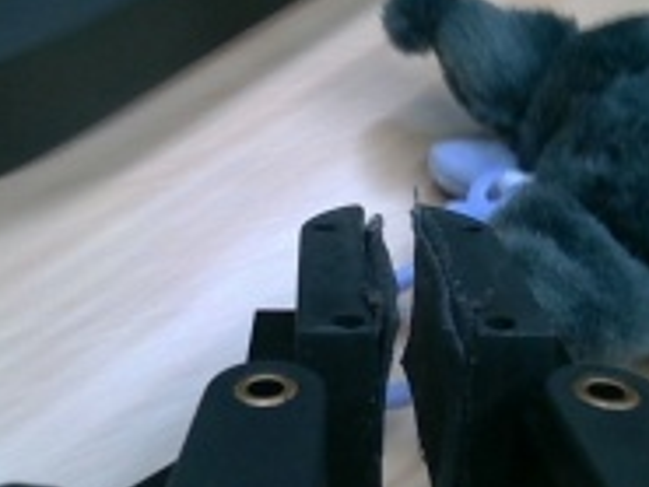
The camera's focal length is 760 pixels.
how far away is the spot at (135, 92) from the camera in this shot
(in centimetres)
Around 17.3 cm.

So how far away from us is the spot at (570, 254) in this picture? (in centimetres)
About 10.1 cm.

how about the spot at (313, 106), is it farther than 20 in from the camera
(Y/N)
N

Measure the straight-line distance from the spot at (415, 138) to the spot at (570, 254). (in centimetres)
Looks like 8.0 cm.

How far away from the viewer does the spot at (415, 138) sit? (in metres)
Maybe 0.176 m.

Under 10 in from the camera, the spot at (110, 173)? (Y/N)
Y

